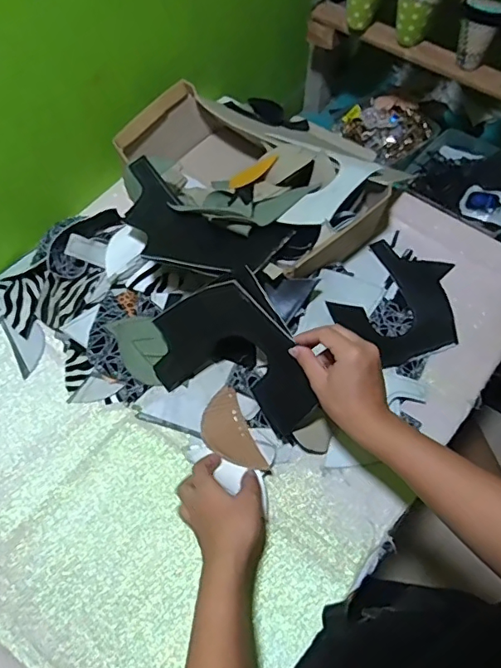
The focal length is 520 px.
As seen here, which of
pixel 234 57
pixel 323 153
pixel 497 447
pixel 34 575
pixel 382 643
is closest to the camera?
pixel 382 643

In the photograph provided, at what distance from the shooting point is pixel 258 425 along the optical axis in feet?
2.050

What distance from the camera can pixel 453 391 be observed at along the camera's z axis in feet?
2.155

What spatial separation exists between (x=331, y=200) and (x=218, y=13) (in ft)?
1.263

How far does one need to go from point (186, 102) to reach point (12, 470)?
57.4 centimetres

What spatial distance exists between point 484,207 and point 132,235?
58.9 cm

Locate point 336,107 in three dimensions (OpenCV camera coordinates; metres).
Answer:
(0.182, -0.482, 1.106)

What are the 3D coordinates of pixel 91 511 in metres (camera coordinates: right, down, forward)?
(-0.178, 0.199, 0.583)

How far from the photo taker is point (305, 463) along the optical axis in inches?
23.96

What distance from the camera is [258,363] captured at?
2.050ft

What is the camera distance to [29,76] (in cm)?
59.7

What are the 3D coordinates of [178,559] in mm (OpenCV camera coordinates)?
(-77, 244, 561)

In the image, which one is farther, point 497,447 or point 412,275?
point 497,447

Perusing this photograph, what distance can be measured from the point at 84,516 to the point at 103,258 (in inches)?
12.67

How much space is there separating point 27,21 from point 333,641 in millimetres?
672

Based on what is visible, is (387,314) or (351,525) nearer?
(351,525)

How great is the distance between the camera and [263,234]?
65.6 cm

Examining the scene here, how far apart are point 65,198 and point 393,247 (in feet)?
1.562

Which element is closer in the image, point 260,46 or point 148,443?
point 148,443

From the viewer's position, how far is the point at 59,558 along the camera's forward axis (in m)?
0.562

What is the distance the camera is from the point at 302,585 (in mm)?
550

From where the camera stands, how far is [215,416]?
0.607 meters

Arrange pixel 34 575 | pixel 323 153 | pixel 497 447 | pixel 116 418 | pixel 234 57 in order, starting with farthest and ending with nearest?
1. pixel 497 447
2. pixel 234 57
3. pixel 323 153
4. pixel 116 418
5. pixel 34 575
